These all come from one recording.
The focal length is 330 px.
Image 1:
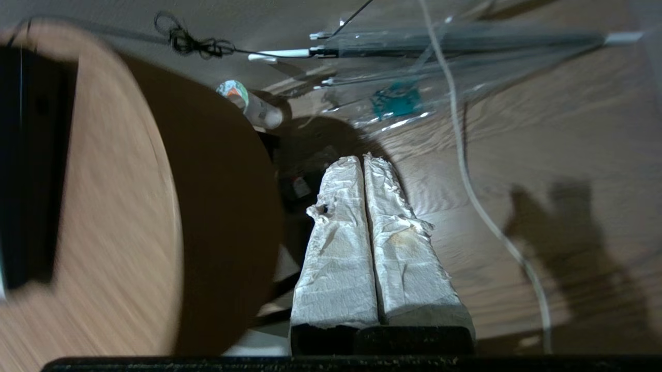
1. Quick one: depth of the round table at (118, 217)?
0.258 m.
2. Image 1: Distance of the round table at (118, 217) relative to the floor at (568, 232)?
0.779 m.
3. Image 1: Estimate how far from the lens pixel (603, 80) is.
0.637 m.
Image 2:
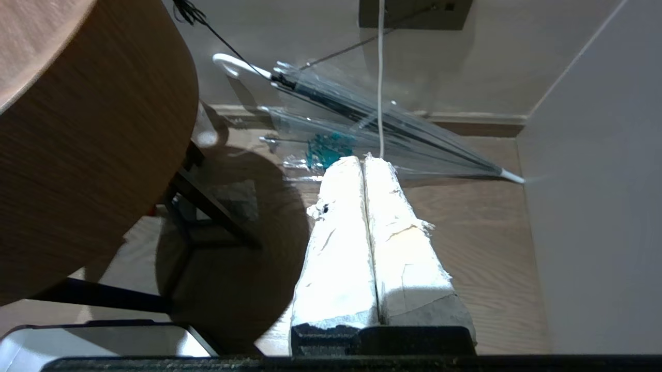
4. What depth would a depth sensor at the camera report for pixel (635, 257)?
0.456 m.
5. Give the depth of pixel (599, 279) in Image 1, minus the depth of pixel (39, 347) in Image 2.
0.241 m.
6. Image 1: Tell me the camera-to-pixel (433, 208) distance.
0.789 m.
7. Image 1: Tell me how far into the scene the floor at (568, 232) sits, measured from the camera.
0.677 m.
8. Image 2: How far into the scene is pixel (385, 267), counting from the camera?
0.079 m.
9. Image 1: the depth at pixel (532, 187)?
0.693 m.
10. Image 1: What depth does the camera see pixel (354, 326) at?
0.067 m.
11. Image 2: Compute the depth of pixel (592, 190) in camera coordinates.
0.543 m.
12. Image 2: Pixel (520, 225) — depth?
0.745 m.
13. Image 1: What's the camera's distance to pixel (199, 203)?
0.264 m.
